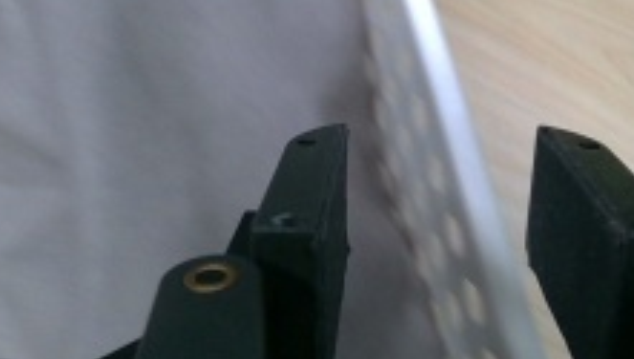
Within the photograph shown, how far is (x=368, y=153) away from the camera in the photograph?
195mm

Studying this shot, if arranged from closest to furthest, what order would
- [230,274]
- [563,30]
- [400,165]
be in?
[230,274], [400,165], [563,30]

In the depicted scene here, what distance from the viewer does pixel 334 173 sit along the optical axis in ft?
0.288

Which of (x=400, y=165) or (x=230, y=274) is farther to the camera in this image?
(x=400, y=165)

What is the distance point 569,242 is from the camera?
84 mm

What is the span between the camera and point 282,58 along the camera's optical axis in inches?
8.12

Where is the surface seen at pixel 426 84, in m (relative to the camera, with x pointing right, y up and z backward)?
(0.022, 0.019, -0.124)

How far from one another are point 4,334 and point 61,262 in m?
0.023

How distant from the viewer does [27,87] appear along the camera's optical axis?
0.668 feet

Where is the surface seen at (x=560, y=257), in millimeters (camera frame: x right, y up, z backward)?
(35, -11, -87)

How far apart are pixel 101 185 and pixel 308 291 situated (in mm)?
137

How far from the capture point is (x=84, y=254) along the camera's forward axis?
0.190m

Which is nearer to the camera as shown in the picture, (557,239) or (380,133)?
(557,239)

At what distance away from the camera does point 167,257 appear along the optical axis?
18.9cm

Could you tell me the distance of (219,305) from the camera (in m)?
0.066

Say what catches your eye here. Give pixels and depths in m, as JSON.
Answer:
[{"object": "grey cloth", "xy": [58, 44], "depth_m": 0.208}]

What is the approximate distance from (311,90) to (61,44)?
0.082m

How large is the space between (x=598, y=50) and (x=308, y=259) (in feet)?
0.570
